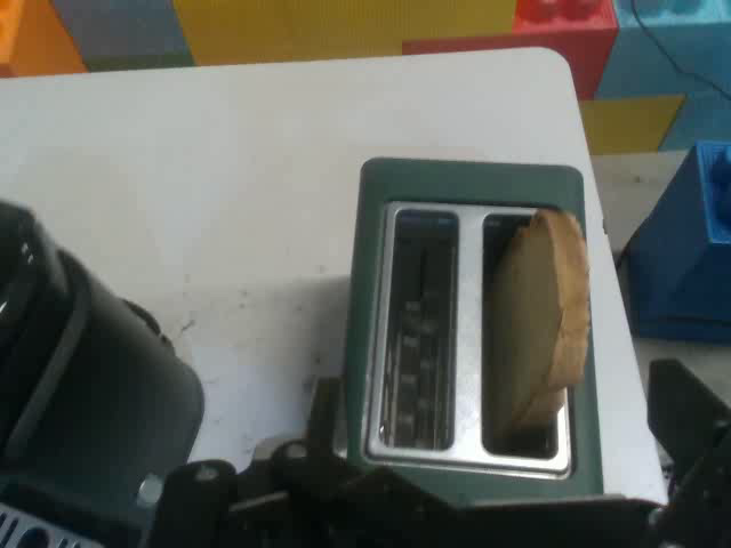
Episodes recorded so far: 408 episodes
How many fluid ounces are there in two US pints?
Two US pints contain 32 US fluid ounces.
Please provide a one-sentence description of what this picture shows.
A slice of bread rests in the right-hand slot of a green two-slot toaster on a white table, with dark equipment in the foreground and large, colourful toy-style blocks in the background.
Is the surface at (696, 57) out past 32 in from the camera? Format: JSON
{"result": true}
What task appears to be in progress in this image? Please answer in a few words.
Handling bread at a toaster
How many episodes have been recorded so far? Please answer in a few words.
408 episodes
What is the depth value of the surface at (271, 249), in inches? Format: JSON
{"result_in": 21.7}
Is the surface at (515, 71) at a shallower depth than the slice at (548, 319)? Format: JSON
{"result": false}
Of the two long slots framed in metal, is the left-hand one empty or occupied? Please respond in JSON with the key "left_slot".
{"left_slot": "empty"}
